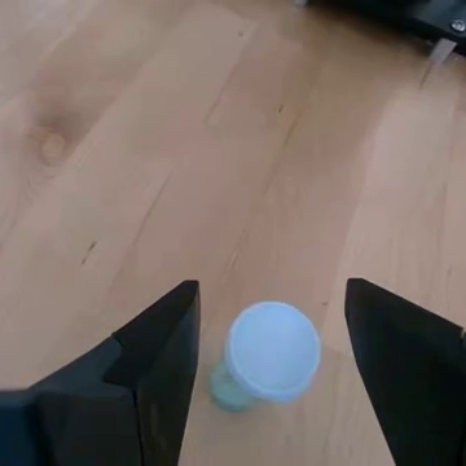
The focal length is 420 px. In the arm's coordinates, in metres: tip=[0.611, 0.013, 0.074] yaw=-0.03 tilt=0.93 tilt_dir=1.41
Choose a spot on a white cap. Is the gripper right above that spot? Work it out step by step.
White cap: pixel (273, 344)
Going straight down, the gripper lands at: (266, 315)
Gap right in the image: about 0.002 m
Gap up in the image: about -0.008 m
Image right, in the arm's axes = (cos(yaw), sin(yaw)) = (cos(-0.03), sin(-0.03)) = (1.000, -0.030)
Image up, in the arm's axes = (-sin(yaw), cos(yaw)) = (0.030, 1.000)
Move = gap right * image right + gap up * image up = 0.002 * (1.000, -0.030) + (-0.008) * (0.030, 1.000) = (0.002, -0.008) m
New position = tip + move = (0.611, 0.013) + (0.002, -0.008) = (0.613, 0.005) m
Length of the move = sqrt(0.002^2 + (-0.008)^2) = 0.008 m
Lined up (within 0.02 m)? 0.008 < 0.02, so yes
